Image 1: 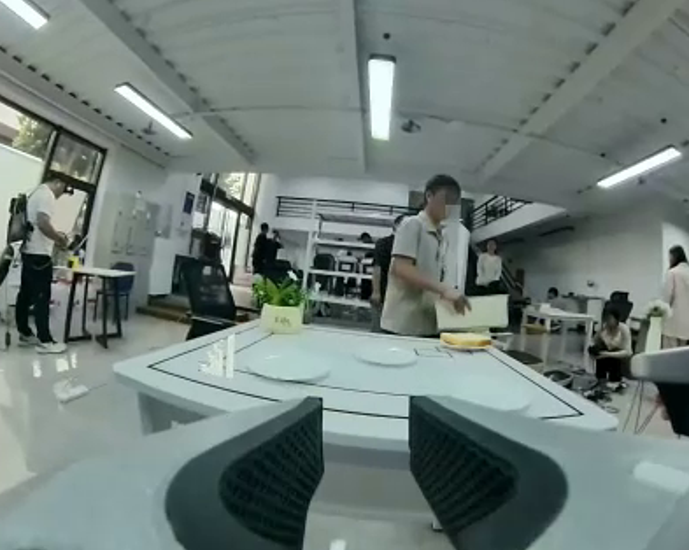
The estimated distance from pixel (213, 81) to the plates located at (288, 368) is 10.4 ft.
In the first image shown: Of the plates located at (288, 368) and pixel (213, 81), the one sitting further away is pixel (213, 81).
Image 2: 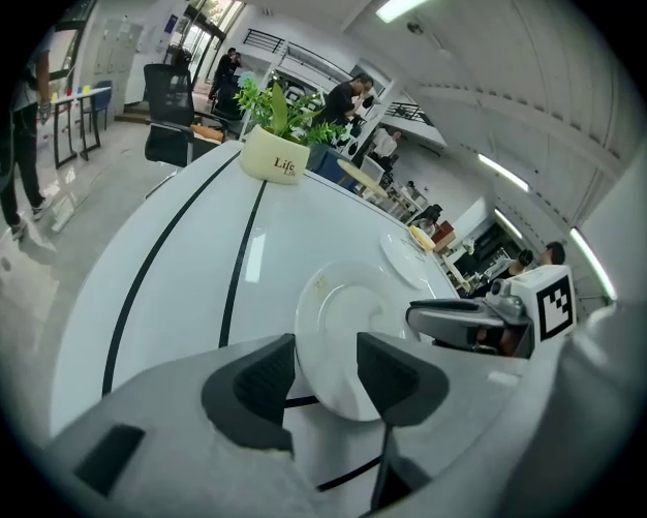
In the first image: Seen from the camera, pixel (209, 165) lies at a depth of 13.8 ft.
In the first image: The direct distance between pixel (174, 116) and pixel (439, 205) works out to 11.4 ft.
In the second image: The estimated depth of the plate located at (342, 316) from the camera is 0.4 ft.
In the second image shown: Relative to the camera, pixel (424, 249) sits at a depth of 1.8 ft.
